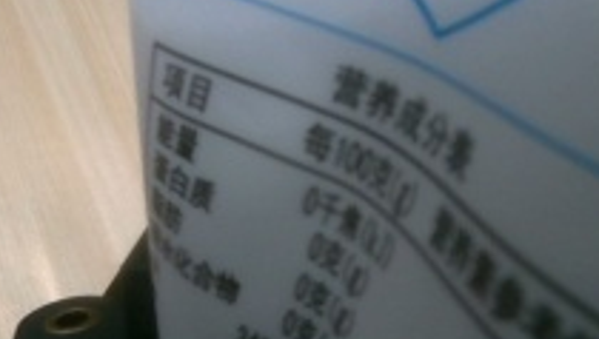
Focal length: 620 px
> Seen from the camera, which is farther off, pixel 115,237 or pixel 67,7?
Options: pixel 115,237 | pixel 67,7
pixel 67,7
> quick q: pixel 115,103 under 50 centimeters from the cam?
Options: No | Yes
Yes
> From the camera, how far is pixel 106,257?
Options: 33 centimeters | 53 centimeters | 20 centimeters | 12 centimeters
20 centimeters
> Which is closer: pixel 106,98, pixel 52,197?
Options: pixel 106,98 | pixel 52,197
pixel 52,197
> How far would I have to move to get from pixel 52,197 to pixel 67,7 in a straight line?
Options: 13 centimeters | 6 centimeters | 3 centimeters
13 centimeters
